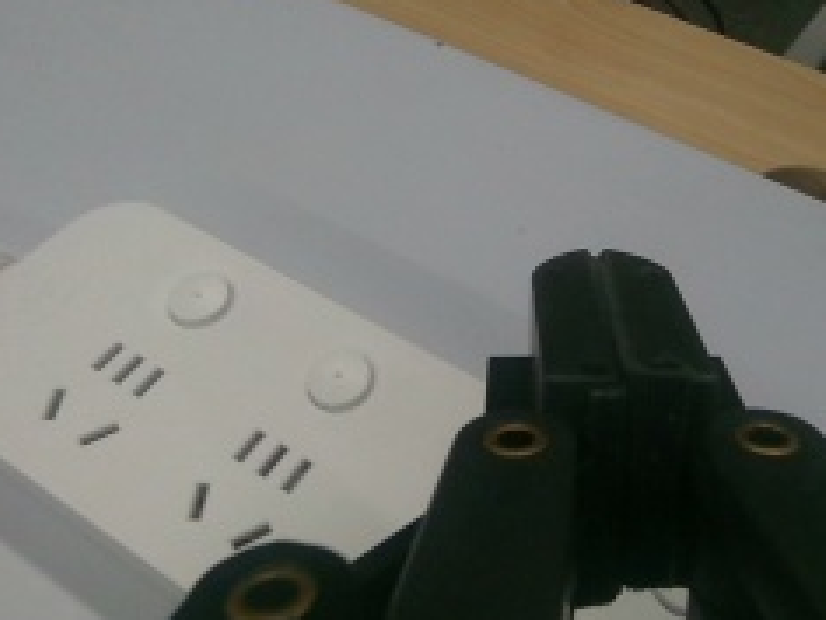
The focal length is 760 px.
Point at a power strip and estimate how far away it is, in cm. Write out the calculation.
Location: (218, 415)
Endpoints: (113, 544), (261, 266)
Span in pixels = sqrt((261 - 113)**2 + (544 - 266)**2) = 315 px
Real span ~ 6.8 cm
Depth = focal length * real span / span in pixels = 760 * 6.8 / 315 = 16.4 cm
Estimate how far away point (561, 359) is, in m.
0.076
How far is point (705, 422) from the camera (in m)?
0.073
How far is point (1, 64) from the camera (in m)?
0.277
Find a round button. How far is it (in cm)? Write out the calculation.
Location: (341, 376)
Endpoints: (309, 381), (372, 381)
Span in pixels = 372 - 309 = 63 px
Real span ~ 1.4 cm
Depth = focal length * real span / span in pixels = 760 * 1.4 / 63 = 16.9 cm
